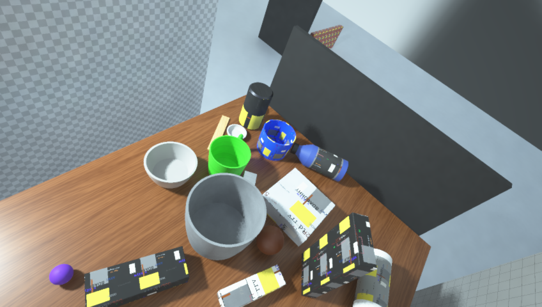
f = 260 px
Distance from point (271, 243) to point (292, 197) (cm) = 12.7 cm
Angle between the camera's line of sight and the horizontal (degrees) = 47 degrees
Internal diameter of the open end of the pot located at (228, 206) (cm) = 13.5 cm
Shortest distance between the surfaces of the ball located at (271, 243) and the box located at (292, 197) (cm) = 2.5 cm
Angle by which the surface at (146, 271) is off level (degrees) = 0 degrees
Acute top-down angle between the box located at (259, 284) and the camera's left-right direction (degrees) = 27 degrees
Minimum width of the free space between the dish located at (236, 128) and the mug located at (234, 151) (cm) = 2.5 cm
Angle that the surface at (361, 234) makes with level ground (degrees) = 0 degrees
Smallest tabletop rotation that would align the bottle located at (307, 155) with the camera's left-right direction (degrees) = 18 degrees
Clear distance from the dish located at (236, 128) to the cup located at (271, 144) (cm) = 3.5 cm
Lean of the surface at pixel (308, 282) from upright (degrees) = 0 degrees
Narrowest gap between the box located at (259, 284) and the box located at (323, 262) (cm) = 4.1 cm
